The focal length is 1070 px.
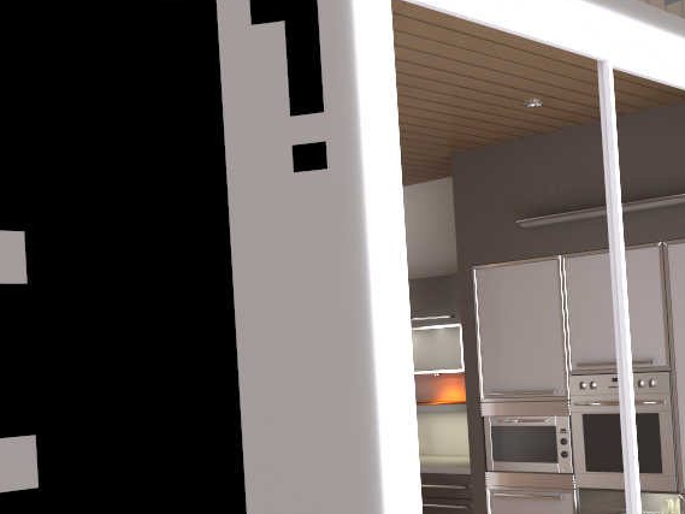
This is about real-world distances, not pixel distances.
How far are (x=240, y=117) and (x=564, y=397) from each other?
3.61 meters

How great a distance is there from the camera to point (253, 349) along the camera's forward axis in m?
2.27

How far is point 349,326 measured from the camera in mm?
2470

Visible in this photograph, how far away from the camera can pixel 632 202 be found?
200 inches

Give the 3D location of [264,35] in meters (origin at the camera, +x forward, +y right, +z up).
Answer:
(2.39, -0.17, 0.48)

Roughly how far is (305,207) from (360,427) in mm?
522

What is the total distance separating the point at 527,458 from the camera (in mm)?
5651

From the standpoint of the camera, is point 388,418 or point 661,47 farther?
point 661,47

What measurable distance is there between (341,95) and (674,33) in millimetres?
1713

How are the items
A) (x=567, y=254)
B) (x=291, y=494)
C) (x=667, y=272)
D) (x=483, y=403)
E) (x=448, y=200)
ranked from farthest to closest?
(x=448, y=200)
(x=483, y=403)
(x=567, y=254)
(x=667, y=272)
(x=291, y=494)

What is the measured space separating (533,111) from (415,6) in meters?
1.73

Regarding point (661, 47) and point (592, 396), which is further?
point (592, 396)

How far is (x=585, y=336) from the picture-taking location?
5.42 m

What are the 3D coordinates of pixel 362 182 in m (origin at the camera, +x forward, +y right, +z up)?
(2.55, 0.05, 0.18)

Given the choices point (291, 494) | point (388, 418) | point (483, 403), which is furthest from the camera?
point (483, 403)

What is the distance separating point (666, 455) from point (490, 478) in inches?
44.0

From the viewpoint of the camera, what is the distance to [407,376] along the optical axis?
263 cm

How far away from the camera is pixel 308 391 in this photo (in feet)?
7.75

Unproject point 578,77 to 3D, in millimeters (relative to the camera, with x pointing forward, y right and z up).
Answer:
(4536, 1002, 761)

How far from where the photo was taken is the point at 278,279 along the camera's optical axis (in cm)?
234

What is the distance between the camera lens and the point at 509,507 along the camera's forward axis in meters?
5.73

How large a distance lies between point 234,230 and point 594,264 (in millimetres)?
3478

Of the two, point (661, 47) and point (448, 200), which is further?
point (448, 200)
